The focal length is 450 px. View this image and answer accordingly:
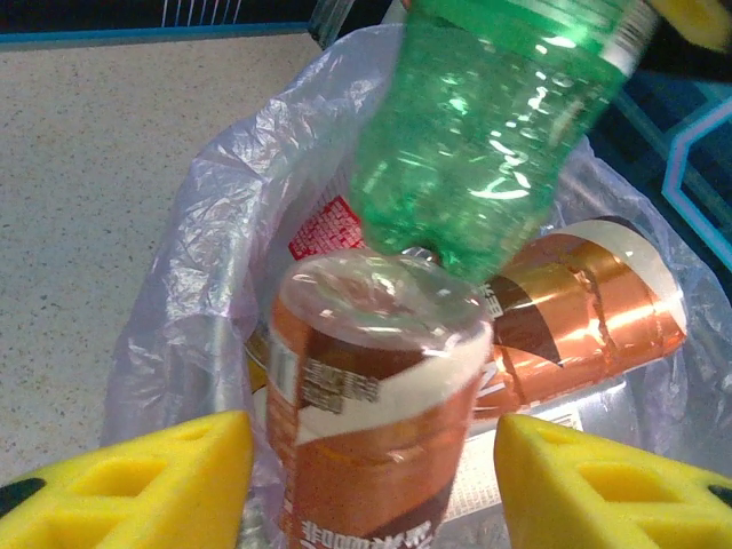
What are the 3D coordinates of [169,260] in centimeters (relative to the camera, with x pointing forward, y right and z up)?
(10.2, -4.5, 0.3)

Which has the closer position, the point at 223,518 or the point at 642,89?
the point at 223,518

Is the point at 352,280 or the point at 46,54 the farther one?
the point at 46,54

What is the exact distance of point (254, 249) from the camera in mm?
114

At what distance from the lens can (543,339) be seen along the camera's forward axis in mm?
138

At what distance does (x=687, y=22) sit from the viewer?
93 mm

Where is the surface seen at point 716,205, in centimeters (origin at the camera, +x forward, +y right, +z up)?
(51.5, 41.1, 8.0)

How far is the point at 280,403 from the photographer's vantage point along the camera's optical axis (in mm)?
96

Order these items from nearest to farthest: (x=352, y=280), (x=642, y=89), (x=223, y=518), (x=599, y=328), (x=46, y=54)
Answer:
(x=223, y=518), (x=352, y=280), (x=599, y=328), (x=46, y=54), (x=642, y=89)

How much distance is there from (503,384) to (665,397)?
5.45 inches

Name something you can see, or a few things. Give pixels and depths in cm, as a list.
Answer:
- brown-labelled bottle (366, 435): 8.7 cm
- lilac bag (217, 229): 10.8 cm
- green bottle (492, 126): 10.7 cm
- copper-labelled bottle (577, 308): 14.1 cm

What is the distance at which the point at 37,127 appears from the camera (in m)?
0.408

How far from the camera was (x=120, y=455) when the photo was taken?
0.231 ft

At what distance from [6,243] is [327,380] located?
382 mm

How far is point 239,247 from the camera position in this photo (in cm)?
11.0

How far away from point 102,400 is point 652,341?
0.352 meters

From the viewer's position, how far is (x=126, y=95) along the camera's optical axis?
0.473m
